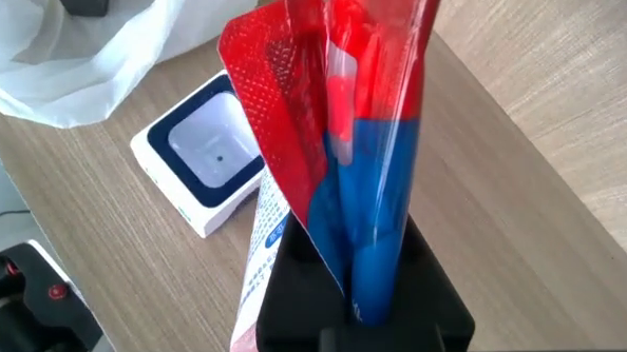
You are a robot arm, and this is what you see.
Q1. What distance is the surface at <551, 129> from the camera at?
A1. 392 mm

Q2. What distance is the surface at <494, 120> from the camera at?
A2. 425 mm

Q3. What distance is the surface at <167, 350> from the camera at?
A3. 279 mm

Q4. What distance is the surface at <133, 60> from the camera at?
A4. 300 mm

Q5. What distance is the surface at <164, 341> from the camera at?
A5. 282 mm

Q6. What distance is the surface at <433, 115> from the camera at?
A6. 409 mm

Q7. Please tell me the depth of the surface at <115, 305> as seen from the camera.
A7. 282 mm

